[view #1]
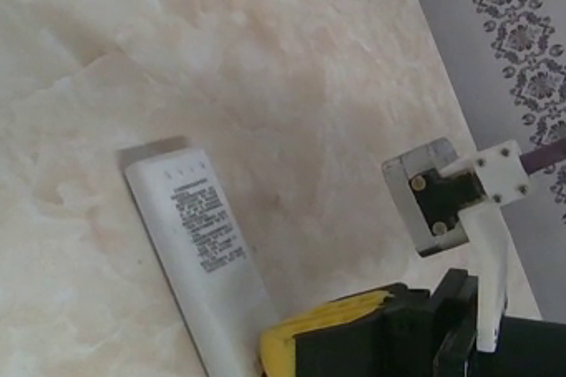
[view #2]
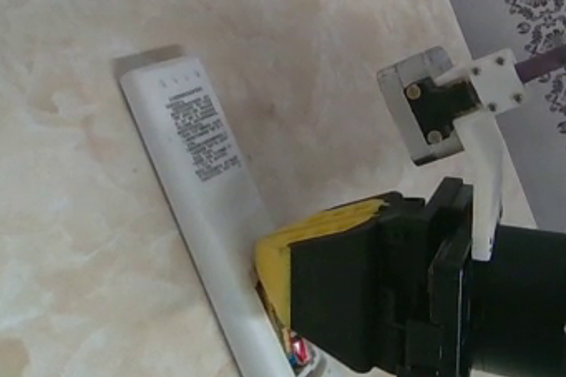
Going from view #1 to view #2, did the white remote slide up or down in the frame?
Up.
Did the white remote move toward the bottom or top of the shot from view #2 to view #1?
Bottom.
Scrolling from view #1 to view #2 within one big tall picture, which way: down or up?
Down.
